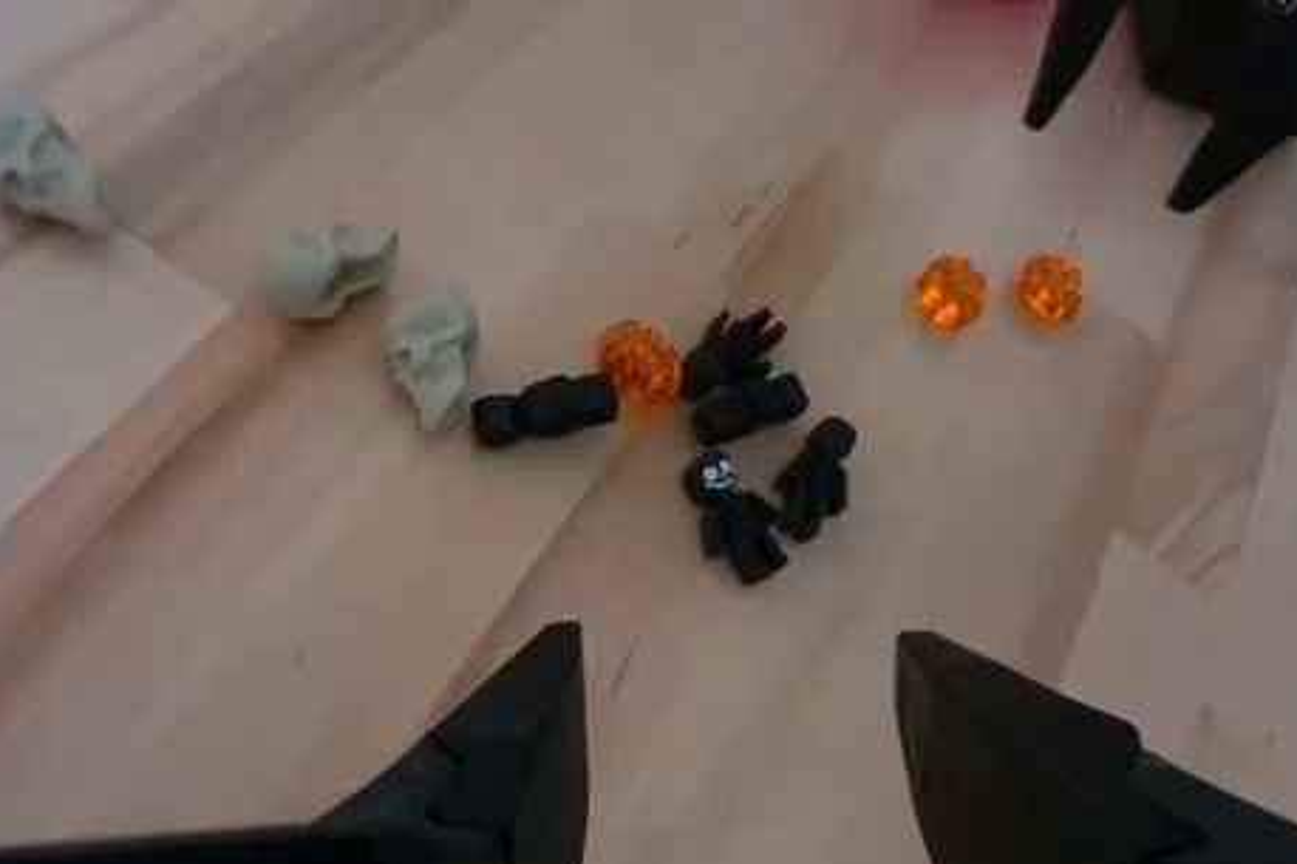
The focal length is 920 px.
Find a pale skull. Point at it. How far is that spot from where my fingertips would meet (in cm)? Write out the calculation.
Where the fingertips would meet: pixel (788, 678), depth ≈ 11.0 cm
Pale skull: pixel (26, 165), depth ≈ 19.5 cm
Forward = object depth - fingertip depth = 19.5 - 11.0 = 8.5 cm
Right of the fingertips ≈ -15.6 cm
Down from the fingertips ≈ -9.5 cm
Total distance = sqrt(forward^2 + right^2 + down^2) = sqrt(8.5^2 + (-15.6)^2 + (-9.5)^2) = 20.1 cm
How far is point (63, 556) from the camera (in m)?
0.187
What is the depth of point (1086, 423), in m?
0.296
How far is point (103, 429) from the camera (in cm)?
19.8
